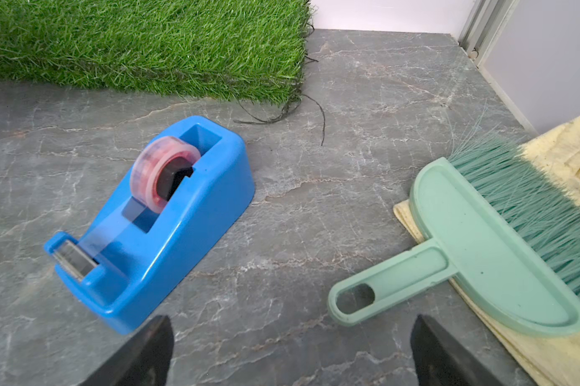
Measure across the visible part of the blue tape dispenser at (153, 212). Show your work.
Actual size ~ 6.4 cm
Edge pixels: (122, 180), (200, 259)
Apparent size = sqrt((200 - 122)**2 + (259 - 180)**2) = 111 px
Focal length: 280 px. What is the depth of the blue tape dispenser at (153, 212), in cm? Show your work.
Depth = focal length * actual size / apparent size = 280 * 6.4 / 111 = 16.1 cm
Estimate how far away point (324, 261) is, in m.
0.182
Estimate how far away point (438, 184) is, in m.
0.209
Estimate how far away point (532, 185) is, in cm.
20.7
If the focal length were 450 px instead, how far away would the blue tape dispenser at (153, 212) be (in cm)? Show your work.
Depth = focal length * actual size / apparent size = 450 * 6.4 / 111 = 25.9 cm
